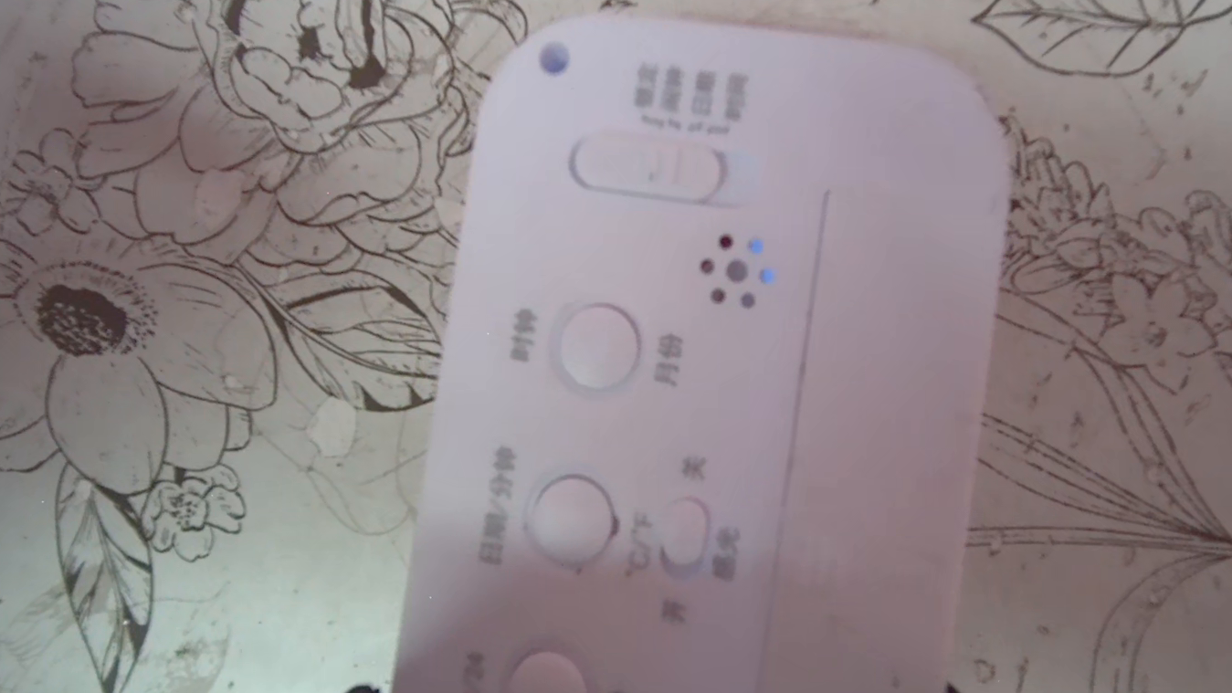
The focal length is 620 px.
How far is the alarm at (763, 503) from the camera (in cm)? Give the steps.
Real size ≈ 7.5 cm
Opposite edges: (427, 457), (965, 532)
Size in pixels = sqrt((965 - 427)^2 + (532 - 457)^2) = 543 px
Distance from the camera = focal length * real size / size in pixels = 620 * 7.5 / 543 = 8.6 cm
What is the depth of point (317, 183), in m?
0.141
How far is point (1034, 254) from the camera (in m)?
0.128
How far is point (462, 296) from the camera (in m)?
0.089
